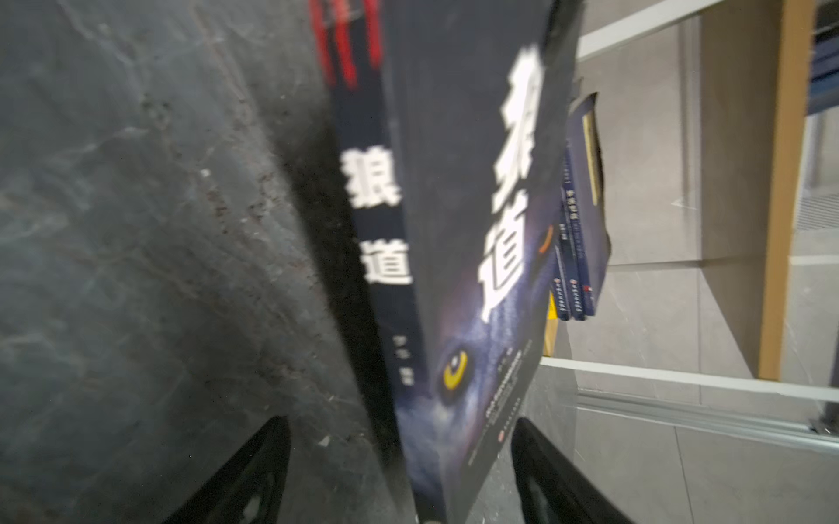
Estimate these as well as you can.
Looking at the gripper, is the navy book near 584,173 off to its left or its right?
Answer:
Right.
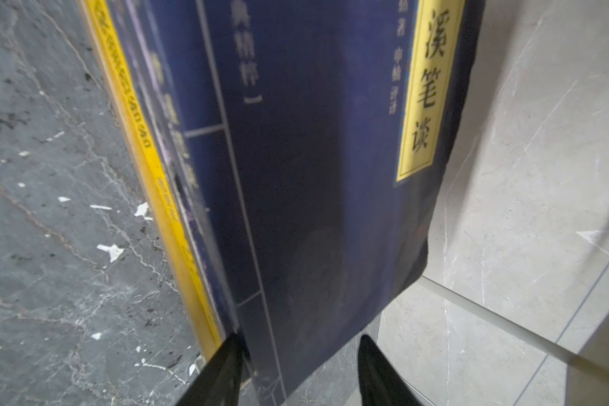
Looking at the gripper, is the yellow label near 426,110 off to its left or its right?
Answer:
Right.
